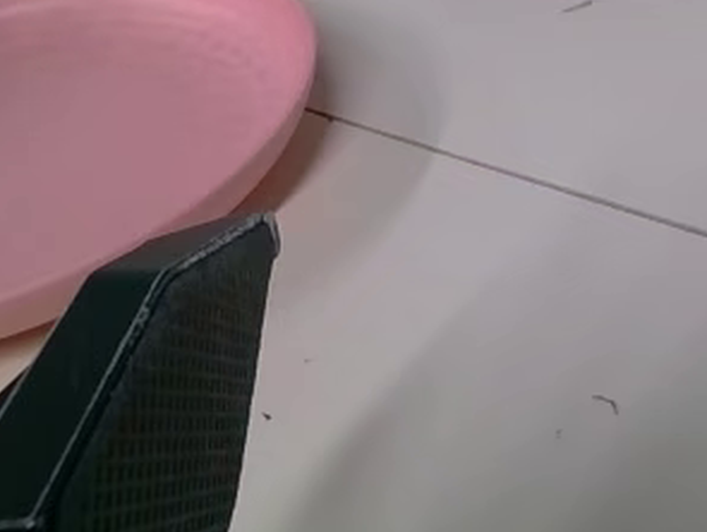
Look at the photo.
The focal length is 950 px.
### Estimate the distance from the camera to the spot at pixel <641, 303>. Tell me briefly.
Somewhere near 23.3 centimeters.

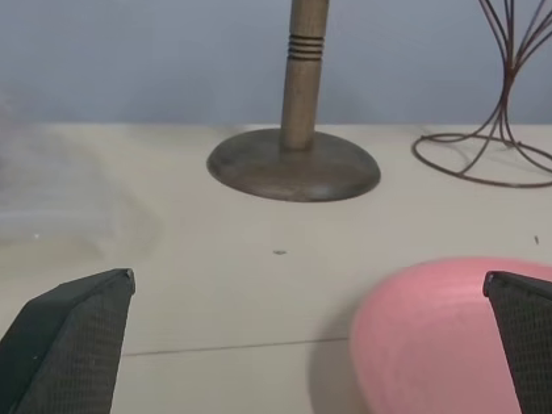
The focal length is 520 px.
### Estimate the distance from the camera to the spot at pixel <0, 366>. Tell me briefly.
Somewhere near 6.3 centimeters.

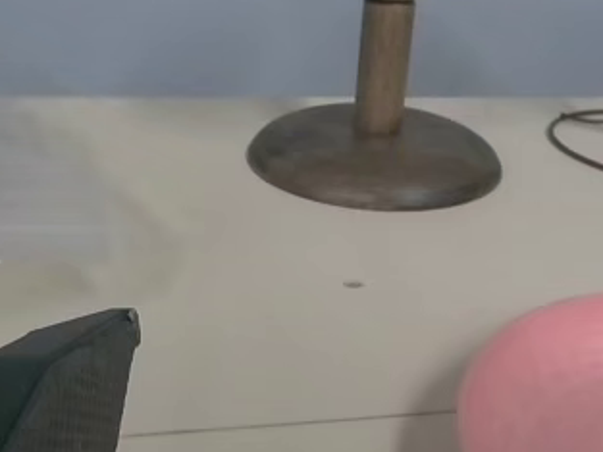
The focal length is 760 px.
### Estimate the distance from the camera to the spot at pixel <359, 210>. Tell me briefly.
Somewhere near 46.5 centimeters.

